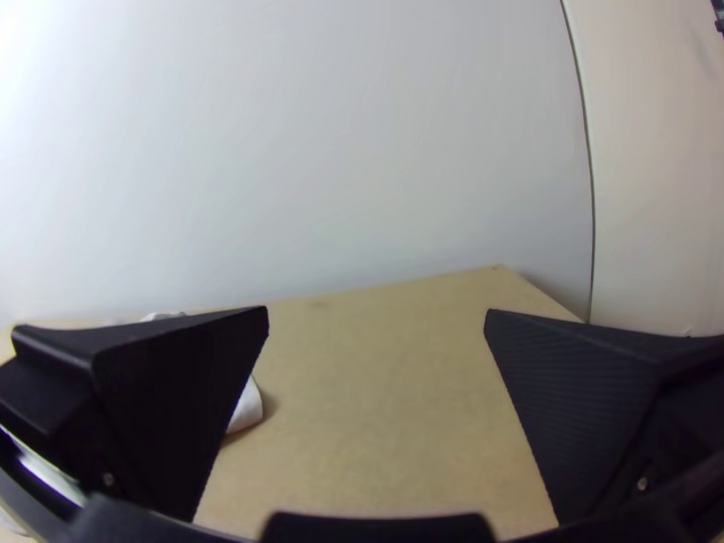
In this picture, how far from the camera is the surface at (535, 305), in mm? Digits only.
402
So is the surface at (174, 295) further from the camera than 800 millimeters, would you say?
no
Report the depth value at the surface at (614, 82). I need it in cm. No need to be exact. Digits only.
46
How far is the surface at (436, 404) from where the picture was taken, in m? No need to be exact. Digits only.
0.28
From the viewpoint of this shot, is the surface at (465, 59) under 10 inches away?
no
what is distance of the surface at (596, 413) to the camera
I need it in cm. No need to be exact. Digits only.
5
